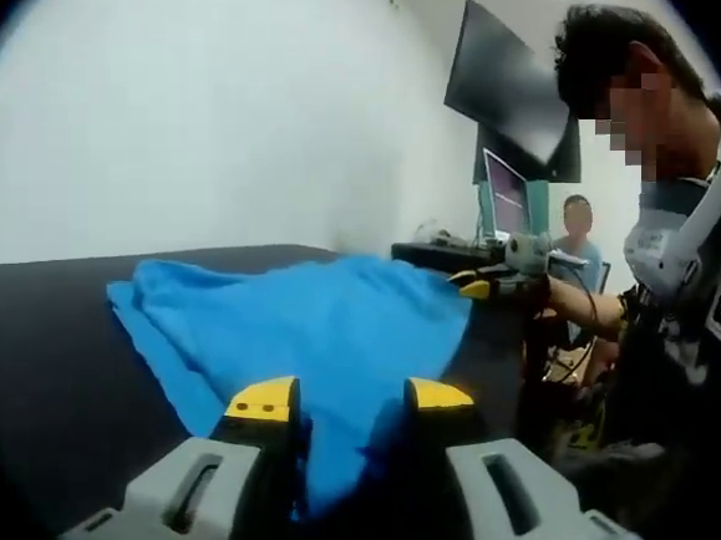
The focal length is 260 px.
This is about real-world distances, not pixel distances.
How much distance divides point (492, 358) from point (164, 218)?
27.42 inches

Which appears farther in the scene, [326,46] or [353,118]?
[353,118]

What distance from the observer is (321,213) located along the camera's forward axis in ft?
3.172

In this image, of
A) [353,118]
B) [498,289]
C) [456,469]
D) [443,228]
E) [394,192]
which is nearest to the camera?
[456,469]

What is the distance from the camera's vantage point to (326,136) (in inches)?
34.71

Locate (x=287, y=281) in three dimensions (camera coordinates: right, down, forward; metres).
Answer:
(-0.094, 0.015, 0.330)

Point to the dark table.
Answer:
(50, 339)

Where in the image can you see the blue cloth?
(323,320)

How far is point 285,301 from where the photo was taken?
0.869 feet

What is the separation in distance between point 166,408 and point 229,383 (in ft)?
0.141

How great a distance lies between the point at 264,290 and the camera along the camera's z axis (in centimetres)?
28.3

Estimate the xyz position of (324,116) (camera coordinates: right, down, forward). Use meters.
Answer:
(-0.129, -0.562, 0.844)

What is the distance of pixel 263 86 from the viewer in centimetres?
61.5

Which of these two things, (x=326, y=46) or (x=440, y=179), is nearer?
(x=326, y=46)

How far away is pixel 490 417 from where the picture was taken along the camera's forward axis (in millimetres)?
136

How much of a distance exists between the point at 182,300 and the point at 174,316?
36 mm

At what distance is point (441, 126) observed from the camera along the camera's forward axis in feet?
5.445

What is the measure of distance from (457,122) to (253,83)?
190.7 cm

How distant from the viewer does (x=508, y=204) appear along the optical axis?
666 millimetres
